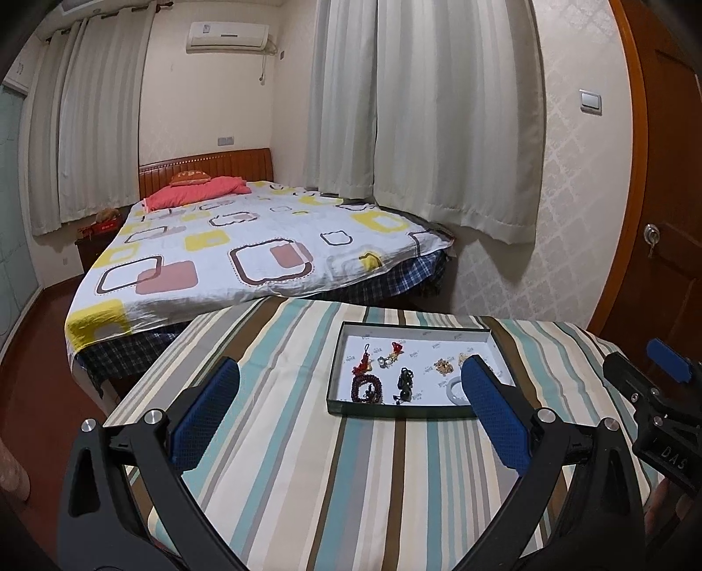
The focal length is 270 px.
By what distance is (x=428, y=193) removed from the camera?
1.086m

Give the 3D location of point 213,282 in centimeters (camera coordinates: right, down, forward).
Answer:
(-39.0, -0.4, 69.5)

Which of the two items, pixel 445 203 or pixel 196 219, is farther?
pixel 196 219

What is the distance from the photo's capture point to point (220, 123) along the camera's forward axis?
213.0 cm

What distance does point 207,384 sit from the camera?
3.35 inches

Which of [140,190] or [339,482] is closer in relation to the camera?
[339,482]

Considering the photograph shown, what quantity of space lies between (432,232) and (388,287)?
34.6cm

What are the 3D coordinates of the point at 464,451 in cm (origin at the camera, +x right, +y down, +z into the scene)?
(16.8, 24.8, 31.8)

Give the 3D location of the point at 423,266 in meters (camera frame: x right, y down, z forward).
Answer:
(0.288, -0.067, 1.050)

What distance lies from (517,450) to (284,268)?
0.820 metres

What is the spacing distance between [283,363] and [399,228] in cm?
85.0

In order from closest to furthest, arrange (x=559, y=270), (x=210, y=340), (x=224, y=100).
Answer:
(x=210, y=340) < (x=559, y=270) < (x=224, y=100)

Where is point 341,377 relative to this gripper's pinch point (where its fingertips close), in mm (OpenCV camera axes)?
(-17, 132, 331)

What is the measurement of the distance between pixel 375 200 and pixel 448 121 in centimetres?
62.6

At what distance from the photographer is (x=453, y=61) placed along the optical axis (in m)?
0.780

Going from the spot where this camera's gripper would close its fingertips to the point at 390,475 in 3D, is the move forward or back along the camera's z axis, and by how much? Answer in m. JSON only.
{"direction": "forward", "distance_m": 0.161}

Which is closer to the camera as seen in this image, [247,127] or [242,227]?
[242,227]

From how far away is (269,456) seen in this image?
308 mm

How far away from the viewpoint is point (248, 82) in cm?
208.6

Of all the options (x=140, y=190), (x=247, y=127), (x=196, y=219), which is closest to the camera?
(x=196, y=219)

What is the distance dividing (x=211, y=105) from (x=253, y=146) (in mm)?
669

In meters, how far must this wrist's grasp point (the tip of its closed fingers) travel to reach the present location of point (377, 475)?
0.276

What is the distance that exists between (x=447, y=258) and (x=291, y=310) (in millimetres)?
838

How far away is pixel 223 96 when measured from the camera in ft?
6.585

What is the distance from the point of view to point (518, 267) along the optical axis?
3.131ft

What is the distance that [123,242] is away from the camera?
94.5cm

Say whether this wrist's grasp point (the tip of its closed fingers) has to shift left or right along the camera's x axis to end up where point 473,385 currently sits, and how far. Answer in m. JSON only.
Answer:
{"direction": "right", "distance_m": 0.052}
